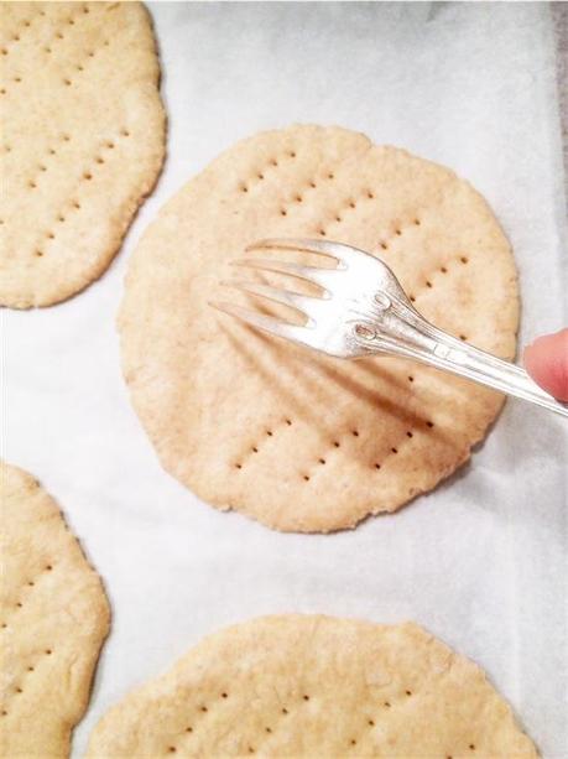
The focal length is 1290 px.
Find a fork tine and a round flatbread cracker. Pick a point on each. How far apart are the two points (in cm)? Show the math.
Fork tine: pixel (290, 269), depth: about 46.8 cm
Round flatbread cracker: pixel (297, 394), depth: about 48.3 cm
Gap in the image plane: about 4.6 cm
Depth gap = 48.3 - 46.8 = 1.5 cm
Distance = sqrt(gap in the image plane^2 + depth gap^2) = sqrt(4.6^2 + 1.5^2) = 4.8 cm
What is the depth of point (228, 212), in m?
0.503
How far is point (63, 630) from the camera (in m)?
0.471
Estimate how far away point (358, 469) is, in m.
0.479
